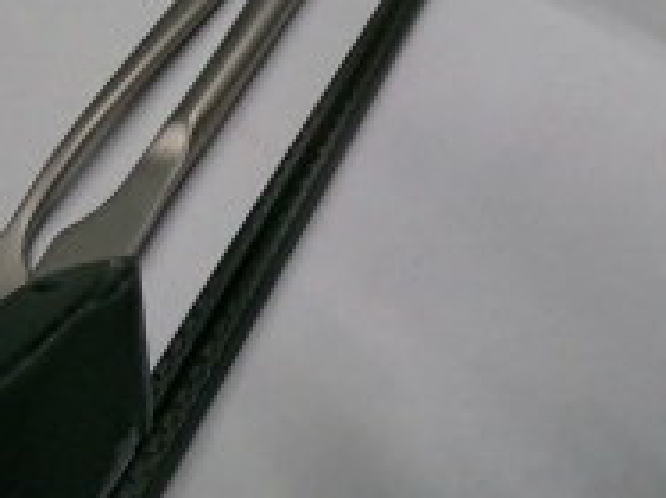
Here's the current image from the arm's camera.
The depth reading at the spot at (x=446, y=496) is 13.0 centimeters.
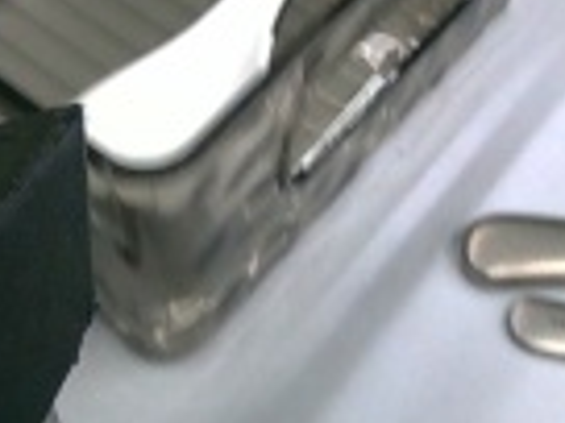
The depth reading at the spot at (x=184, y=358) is 20.1 centimeters.
